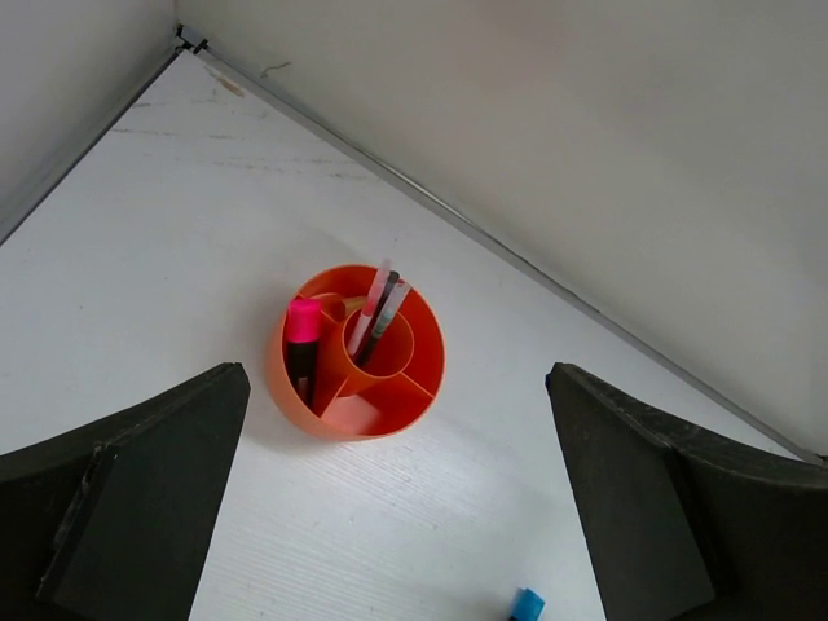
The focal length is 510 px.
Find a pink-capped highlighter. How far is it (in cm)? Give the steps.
Location: (303, 329)
Endpoints: (285, 351), (318, 354)
Size in the image = sqrt((318 - 285)^2 + (354 - 351)^2) = 33 px
True size ≈ 2.6 cm
Distance = focal length * true size / size in the image = 510 * 2.6 / 33 = 40.2 cm
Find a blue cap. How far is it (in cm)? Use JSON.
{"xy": [527, 598], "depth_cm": 52.6}
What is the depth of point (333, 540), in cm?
45.8
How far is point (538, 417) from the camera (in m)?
0.606
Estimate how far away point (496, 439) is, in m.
0.569
